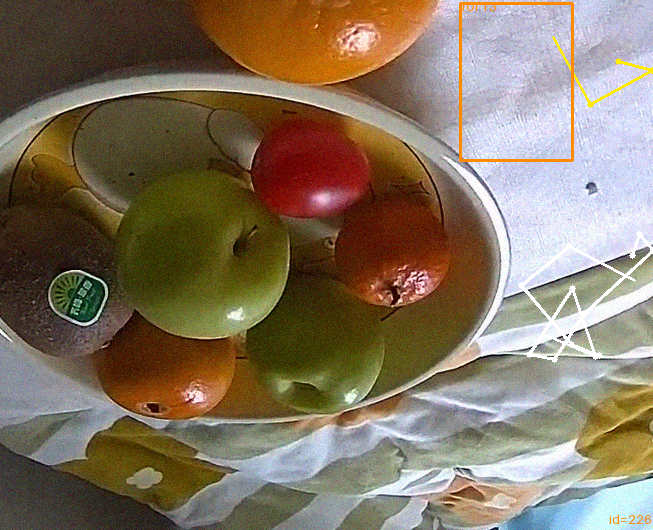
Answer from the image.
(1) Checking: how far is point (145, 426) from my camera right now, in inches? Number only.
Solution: 31.3
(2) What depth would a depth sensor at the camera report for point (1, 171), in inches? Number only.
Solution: 8.2
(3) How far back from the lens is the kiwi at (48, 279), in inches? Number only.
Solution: 8.4
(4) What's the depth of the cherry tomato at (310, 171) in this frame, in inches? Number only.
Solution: 7.6
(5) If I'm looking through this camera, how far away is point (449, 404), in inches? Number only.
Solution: 29.4
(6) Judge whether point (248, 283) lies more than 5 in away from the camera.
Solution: yes
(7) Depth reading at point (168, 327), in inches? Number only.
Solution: 8.3
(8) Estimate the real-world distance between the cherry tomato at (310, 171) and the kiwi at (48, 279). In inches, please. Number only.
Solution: 3.7
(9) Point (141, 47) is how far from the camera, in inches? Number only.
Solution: 7.4
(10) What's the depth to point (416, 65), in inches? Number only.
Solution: 7.8
